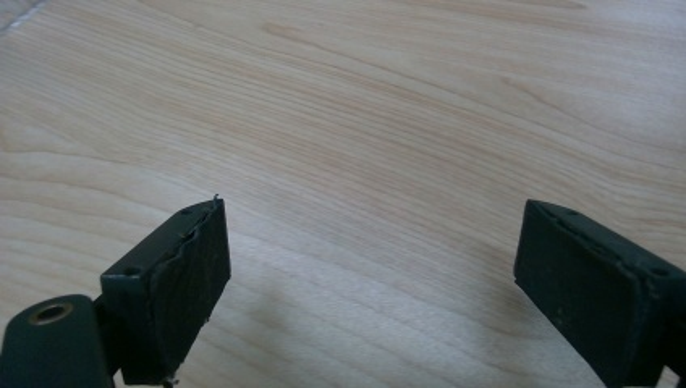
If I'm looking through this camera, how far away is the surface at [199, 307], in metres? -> The surface at [199, 307] sits 0.078 m from the camera.
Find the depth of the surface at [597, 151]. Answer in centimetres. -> The distance from the camera to the surface at [597, 151] is 13.0 cm.
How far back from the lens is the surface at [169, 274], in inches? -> The z-distance from the camera to the surface at [169, 274] is 2.6 in.
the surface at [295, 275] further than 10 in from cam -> no
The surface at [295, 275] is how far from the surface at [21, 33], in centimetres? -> The real-world distance between the surface at [21, 33] and the surface at [295, 275] is approximately 21.0 cm.
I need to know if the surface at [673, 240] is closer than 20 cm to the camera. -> yes
